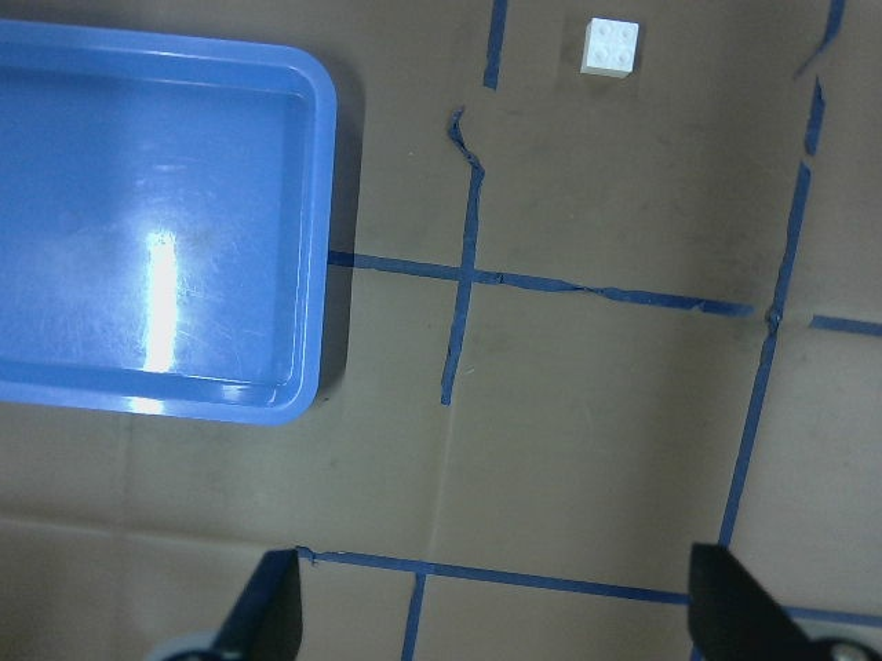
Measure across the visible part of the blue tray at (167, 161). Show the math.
True size ≈ 26.0 cm
Opposite edges: (144, 412), (170, 36)
Size in pixels = √((170 − 144)² + (412 − 36)²) = 377 px
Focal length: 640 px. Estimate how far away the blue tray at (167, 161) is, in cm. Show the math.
Distance = focal length × true size / size in pixels = 640 × 26.0 / 377 = 44.1 cm
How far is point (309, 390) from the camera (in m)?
0.462
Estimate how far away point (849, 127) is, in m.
0.461
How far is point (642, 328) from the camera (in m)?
0.486
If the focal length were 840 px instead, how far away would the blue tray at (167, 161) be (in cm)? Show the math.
Distance = focal length × true size / size in pixels = 840 × 26.0 / 377 = 57.9 cm
